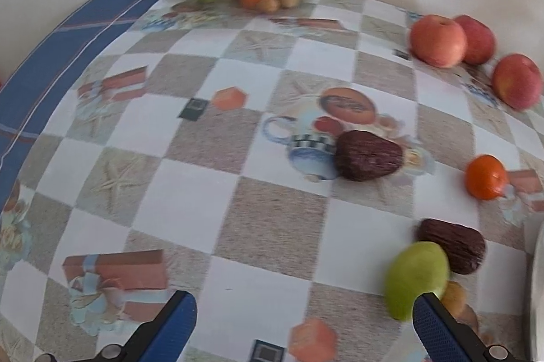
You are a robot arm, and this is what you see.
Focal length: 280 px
Query: In a horizontally mirrored copy of this shot, the wrinkled brown date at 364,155 sits on which side of the tangerine at 485,176, left or right?
Result: Right
Query: If the wrinkled brown date's image x-coordinate (increasing rightward) were mistakenly reported using the tangerine at 485,176's, would the value be too small or too large?
Result: Too large
Query: To grab the green fruit at 420,269, should the gripper move toward the left or right side of the image?
Result: Right
Query: Sweeping a ruler's edge top-to-bottom across the picture, which object does it meet first, the green fruit at 420,269 or the wrinkled brown date?
Result: The wrinkled brown date
